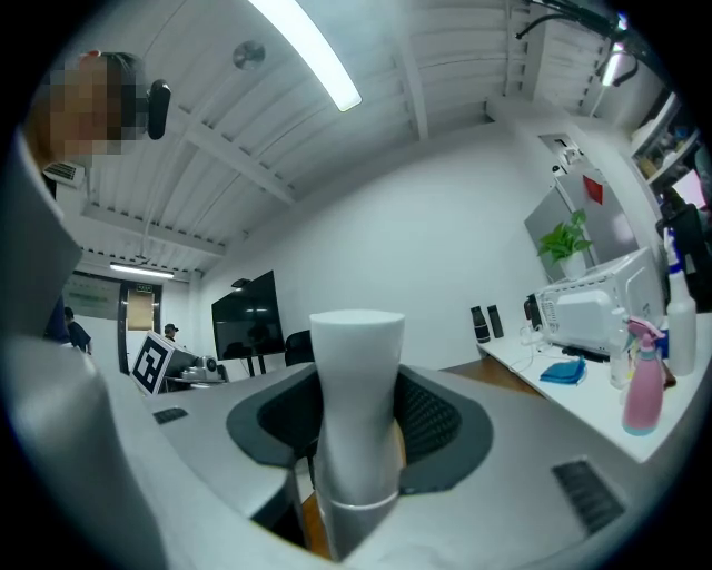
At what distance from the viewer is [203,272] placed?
275.1 centimetres

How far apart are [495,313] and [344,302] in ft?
3.72

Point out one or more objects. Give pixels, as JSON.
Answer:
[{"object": "smooth white plastic spray bottle", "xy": [681, 325]}]

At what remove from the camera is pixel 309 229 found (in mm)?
1679

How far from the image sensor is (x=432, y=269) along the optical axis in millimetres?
1178

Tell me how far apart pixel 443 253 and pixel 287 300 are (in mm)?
1503

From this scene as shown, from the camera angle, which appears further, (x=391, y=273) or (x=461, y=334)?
(x=391, y=273)

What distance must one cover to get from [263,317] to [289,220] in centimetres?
115.2

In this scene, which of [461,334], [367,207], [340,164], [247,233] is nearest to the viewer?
[461,334]

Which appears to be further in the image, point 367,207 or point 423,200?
point 367,207

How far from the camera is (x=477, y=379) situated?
1.852 ft

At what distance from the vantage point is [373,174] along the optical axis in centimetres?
149.3

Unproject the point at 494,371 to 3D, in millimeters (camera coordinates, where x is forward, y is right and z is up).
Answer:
(559, 598, -386)

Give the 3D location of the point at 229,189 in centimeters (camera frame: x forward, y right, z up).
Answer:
(149.4, -144.9, 105.8)

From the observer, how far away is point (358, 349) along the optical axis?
0.265 ft

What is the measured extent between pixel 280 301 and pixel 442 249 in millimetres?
1602

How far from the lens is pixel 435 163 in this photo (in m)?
1.26

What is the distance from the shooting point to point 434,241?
1.20 meters
